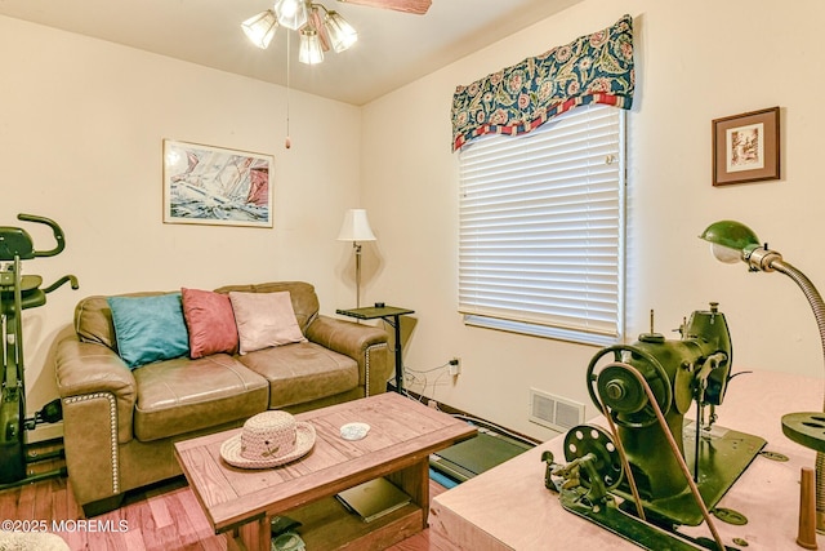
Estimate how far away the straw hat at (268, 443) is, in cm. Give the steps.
Endpoints: (220, 457), (313, 426)
Real size ≈ 33.4 cm
Apparent size = √((313 − 220)² + (457 − 426)²) = 98 px
Focal length ≈ 430 px
Distance = focal length × real size / apparent size = 430 × 33.4 / 98 = 146.6 cm
